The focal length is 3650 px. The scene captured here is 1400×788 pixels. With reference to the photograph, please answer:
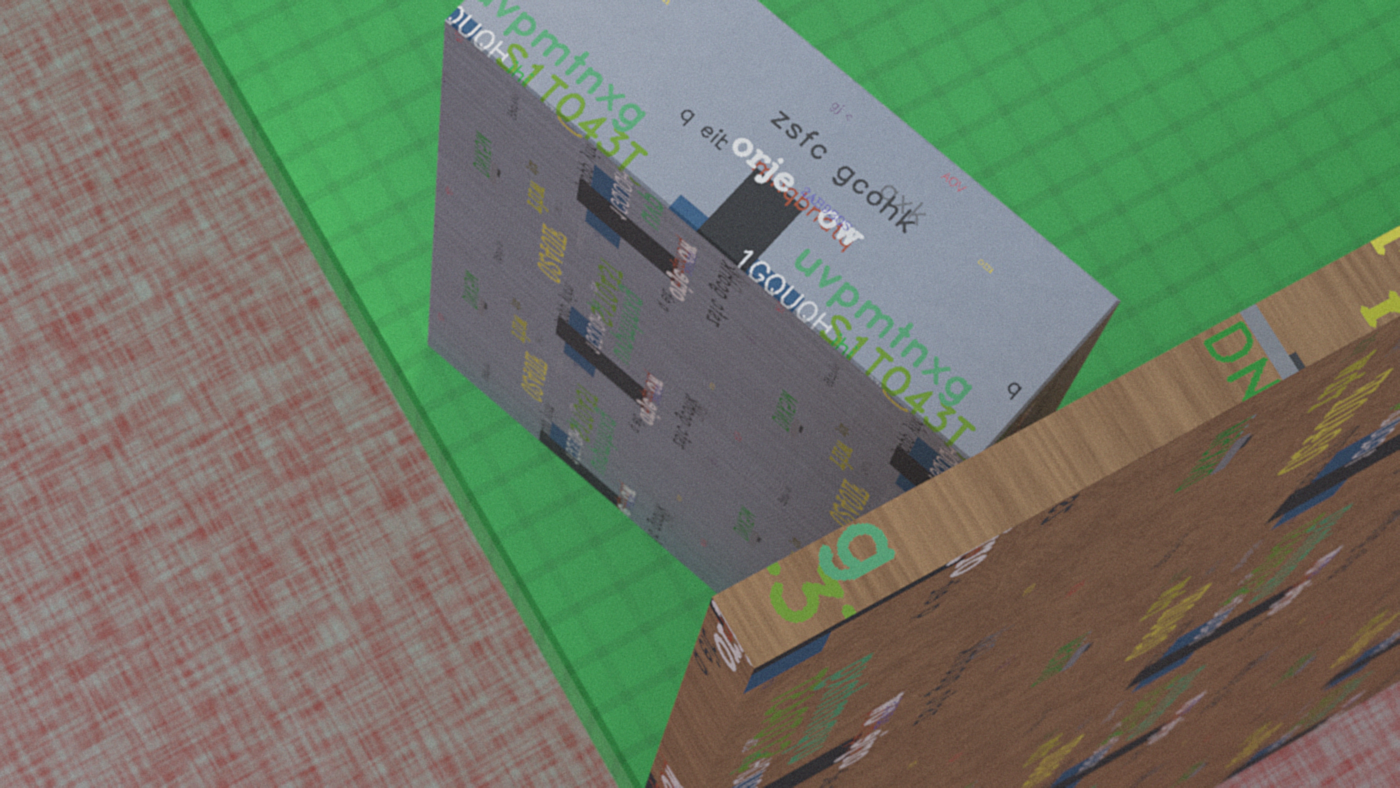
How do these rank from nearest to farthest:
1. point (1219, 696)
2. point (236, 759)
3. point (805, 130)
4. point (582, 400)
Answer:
1. point (805, 130)
2. point (582, 400)
3. point (1219, 696)
4. point (236, 759)

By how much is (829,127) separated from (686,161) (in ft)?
0.127

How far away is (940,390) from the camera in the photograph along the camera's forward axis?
3.029ft

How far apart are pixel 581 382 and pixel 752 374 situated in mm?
126

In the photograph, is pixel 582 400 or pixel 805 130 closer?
pixel 805 130

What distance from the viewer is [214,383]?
203.7 centimetres

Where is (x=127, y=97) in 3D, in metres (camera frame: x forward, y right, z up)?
(2.086, -0.327, 0.170)

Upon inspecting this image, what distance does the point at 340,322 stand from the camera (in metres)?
2.055

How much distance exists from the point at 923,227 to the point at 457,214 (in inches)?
7.03

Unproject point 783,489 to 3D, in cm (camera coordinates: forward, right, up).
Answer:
(104.1, 2.4, -2.7)

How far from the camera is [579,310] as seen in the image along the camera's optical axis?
3.440ft

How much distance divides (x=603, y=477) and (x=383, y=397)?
2.934ft

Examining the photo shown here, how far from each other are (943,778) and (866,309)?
0.385m

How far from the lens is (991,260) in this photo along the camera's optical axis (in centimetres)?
93.5

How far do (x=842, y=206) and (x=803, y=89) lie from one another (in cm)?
3.4

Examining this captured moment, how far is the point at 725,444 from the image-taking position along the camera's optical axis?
104.8 centimetres

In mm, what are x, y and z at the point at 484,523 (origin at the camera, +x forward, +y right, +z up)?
(1174, -69, -42)

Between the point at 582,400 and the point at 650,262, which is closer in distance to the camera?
the point at 650,262

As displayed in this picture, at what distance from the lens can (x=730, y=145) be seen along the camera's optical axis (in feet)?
3.081

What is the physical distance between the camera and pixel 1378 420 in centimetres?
105.5

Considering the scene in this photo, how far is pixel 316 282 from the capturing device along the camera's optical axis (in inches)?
81.15

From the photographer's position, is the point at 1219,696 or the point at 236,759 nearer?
the point at 1219,696

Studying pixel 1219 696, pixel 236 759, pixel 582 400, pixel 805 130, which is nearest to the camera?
pixel 805 130
